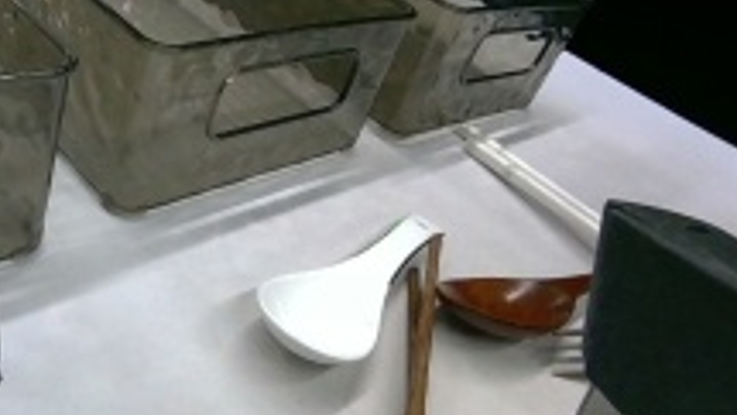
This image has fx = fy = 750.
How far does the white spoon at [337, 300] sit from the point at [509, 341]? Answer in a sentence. Between the point at [509, 341] and the white spoon at [337, 300], the distance is 77 mm.
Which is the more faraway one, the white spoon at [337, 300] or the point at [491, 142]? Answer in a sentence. Comparing how far the white spoon at [337, 300] and the point at [491, 142] are from the camera, the farther is the point at [491, 142].
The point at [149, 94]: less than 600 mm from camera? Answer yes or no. yes
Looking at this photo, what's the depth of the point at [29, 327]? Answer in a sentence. Judging by eye, the point at [29, 327] is 224 mm from the camera.
